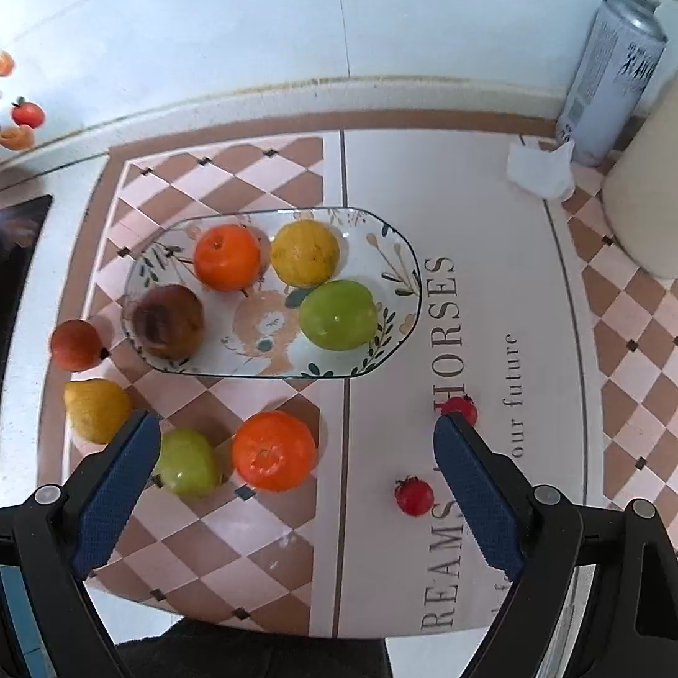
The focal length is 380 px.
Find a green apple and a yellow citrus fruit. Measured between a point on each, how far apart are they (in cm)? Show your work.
Green apple: pixel (185, 467), depth ≈ 26.6 cm
Yellow citrus fruit: pixel (303, 249), depth ≈ 30.2 cm
Offset across the image ≈ 19.1 cm
Depth offset = 30.2 - 26.6 = 3.6 cm
Straight-line distance = √(offset across the image² + depth offset²) = √(19.1² + 3.6²) = 19.4 cm
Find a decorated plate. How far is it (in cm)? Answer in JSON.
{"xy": [254, 335], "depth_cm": 33.5}
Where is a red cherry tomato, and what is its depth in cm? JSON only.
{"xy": [413, 495], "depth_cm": 25.4}
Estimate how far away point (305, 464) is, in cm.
26.7
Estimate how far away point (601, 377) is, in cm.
27.1
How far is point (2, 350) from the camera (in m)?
0.388
